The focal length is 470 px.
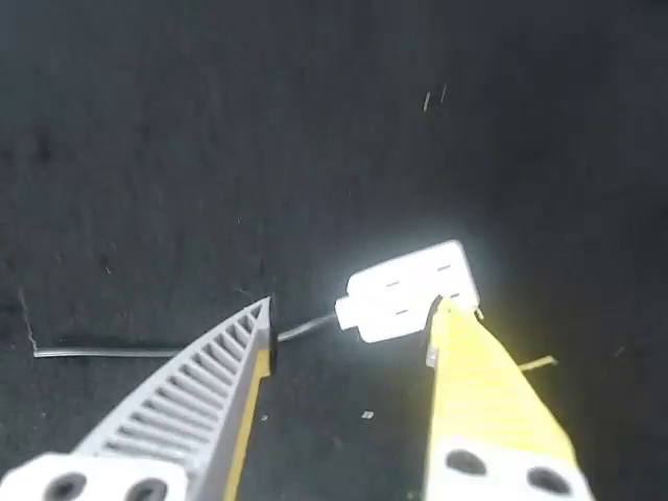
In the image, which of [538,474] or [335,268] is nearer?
[538,474]

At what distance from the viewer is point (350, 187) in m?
0.21

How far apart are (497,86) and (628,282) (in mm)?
105

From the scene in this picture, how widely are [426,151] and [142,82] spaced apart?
0.13 m

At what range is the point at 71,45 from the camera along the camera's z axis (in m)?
0.22

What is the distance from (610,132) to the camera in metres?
0.22

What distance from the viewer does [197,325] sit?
20.6cm

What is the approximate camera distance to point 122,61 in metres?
0.22

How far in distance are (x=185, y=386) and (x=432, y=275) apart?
12.5 cm

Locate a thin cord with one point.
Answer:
[103,353]

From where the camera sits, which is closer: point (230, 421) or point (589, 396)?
point (230, 421)

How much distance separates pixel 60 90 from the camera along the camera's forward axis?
21.6 cm

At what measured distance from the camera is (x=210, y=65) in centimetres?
21.9

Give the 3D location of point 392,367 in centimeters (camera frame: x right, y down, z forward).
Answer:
(3.1, 5.4, 20.6)

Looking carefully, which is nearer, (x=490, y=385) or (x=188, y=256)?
(x=490, y=385)

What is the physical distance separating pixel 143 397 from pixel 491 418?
0.06m

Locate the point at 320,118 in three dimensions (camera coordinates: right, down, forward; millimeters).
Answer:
(0, -57, 218)

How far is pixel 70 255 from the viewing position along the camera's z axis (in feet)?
0.68
